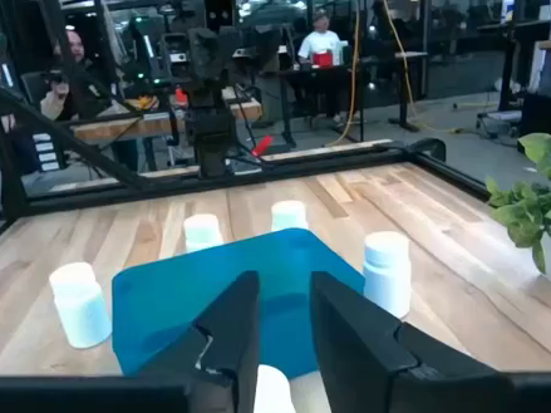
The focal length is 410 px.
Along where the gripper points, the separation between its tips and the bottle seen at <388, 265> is 209 mm.
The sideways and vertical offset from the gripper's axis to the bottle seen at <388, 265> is 101 mm to the right and 95 mm down.
